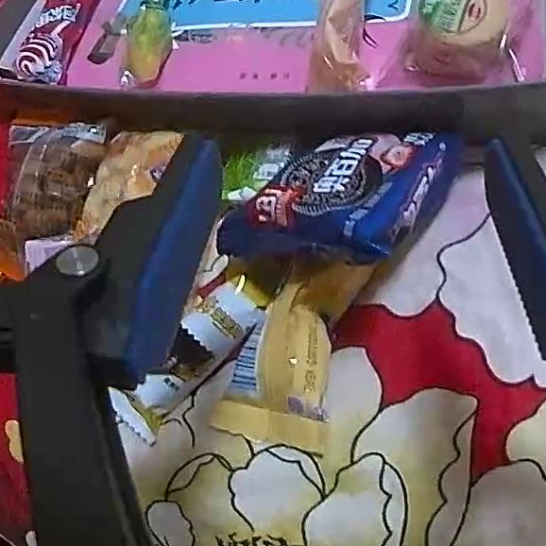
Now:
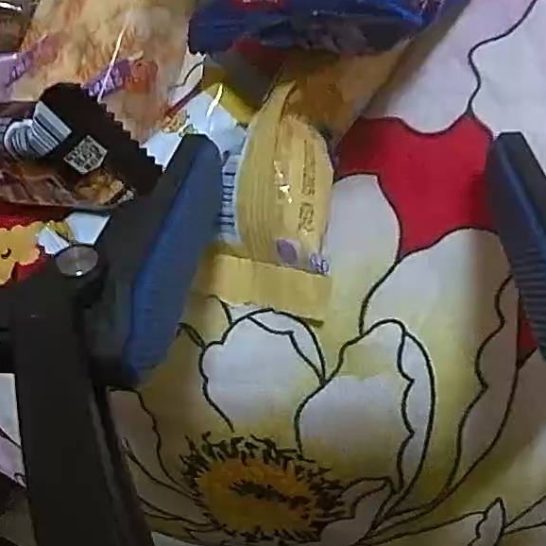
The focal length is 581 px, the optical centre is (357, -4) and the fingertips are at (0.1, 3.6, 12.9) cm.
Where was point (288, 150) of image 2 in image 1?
[296, 332]
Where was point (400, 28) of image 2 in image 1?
[377, 255]
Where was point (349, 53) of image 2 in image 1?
[340, 262]
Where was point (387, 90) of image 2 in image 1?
[373, 283]
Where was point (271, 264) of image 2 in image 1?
[283, 412]
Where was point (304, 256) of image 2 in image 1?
[308, 408]
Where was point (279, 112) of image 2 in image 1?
[289, 305]
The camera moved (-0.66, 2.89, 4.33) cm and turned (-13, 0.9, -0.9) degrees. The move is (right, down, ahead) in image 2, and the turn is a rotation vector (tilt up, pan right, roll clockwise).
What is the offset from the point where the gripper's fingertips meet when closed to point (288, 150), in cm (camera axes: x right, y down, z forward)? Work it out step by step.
Match in image 1: (296, 332)
Lens distortion: too large to triangulate
Depth by eye ≈ 12.8 cm
Right of the camera = (x − centre x) × depth / focal length = (288 − 357) × 12.8 / 581 = -1.5 cm
Down from the camera = (y − centre y) × depth / focal length = (150 − (-4)) × 12.8 / 581 = 3.4 cm
Offset = (right, down, depth) − fingertips = (-1.5, 3.4, 12.8) − (0.1, 3.6, 12.9) = (-1.6, -0.2, -0.1) cm
If I closed now, would that point be between the fingertips? yes
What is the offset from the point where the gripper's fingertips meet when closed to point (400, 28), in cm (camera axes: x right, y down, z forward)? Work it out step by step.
Match in image 1: (377, 255)
Lens distortion: too large to triangulate
Depth by eye ≈ 11.4 cm
Right of the camera = (x − centre x) × depth / focal length = (400 − 357) × 11.4 / 581 = 0.8 cm
Down from the camera = (y − centre y) × depth / focal length = (28 − (-4)) × 11.4 / 581 = 0.6 cm
Offset = (right, down, depth) − fingertips = (0.8, 0.6, 11.4) − (0.1, 3.6, 12.9) = (0.7, -3.0, -1.5) cm
If I closed now, would that point be between the fingertips? no
